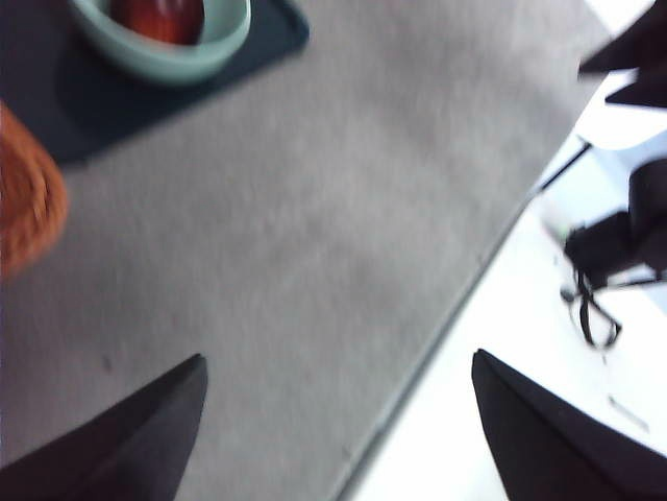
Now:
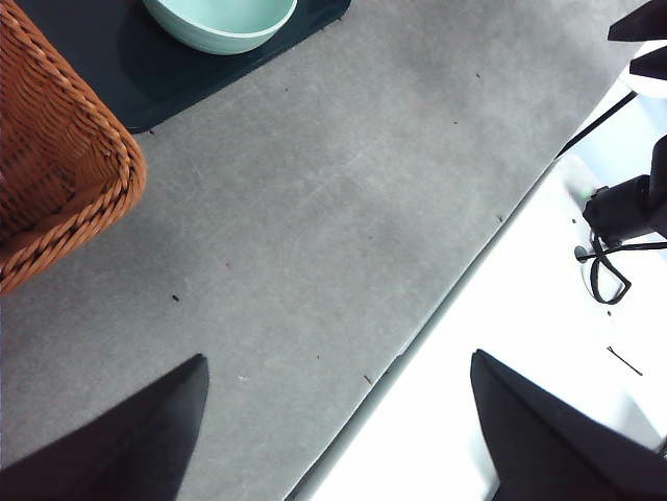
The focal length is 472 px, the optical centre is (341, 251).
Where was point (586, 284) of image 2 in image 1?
[577, 330]
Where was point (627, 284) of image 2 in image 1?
[619, 327]
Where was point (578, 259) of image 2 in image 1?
[565, 300]
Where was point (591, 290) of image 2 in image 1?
[583, 336]
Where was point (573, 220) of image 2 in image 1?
[555, 260]
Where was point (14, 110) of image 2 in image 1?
out of view
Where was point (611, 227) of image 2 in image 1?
[594, 262]
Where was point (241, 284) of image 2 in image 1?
[188, 344]
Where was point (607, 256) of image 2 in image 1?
[594, 295]
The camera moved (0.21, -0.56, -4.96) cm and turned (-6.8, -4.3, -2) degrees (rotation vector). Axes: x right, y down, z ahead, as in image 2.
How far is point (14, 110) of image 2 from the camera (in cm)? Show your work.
Same point in image 1: out of view, so can't triangulate
Estimated depth ≈ 29.4 cm
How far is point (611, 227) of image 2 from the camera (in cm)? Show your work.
Same point in image 1: (594, 262)
Lens distortion: small
Without the rotation = (594, 262) rotated by (6.8, 4.3, 2) degrees = (643, 215)
Parallax in x = 643 - 611 = 32 px
Pixels from centre = 643 - 341 = 302 px
Depth = (focal length * move right - pixels from centre * move ahead) / parallax = (472 * 0.21 - 302 * (-4.96)) / 32 = (99.12 - (-1497.92)) / 32 = 1597.04 / 32 = 49.9 cm
